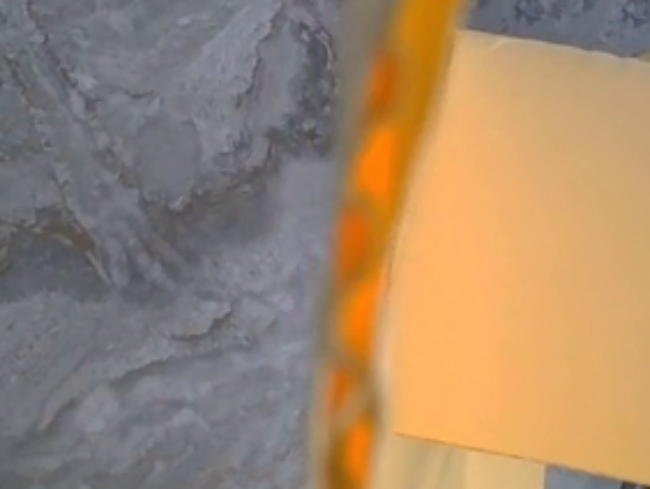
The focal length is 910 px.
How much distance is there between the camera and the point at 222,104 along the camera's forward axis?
0.526 metres

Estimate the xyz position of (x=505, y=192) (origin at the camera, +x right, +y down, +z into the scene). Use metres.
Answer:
(0.022, -0.006, 0.110)

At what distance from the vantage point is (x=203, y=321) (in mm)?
451

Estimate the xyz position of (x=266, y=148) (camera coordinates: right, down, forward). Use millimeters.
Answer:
(-34, -56, 531)

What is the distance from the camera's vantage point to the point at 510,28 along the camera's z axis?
765mm

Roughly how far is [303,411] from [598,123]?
0.370 m

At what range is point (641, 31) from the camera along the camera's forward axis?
2.351 feet

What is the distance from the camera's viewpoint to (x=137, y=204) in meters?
0.460

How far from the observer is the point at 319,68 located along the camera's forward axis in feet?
1.940

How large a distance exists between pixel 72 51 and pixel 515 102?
409mm

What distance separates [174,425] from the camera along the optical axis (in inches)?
16.38

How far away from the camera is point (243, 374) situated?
1.478ft

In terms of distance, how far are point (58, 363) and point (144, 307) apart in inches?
2.09

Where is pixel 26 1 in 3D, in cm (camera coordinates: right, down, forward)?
(-15.7, -12.8, 47.7)

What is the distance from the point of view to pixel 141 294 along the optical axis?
438 mm
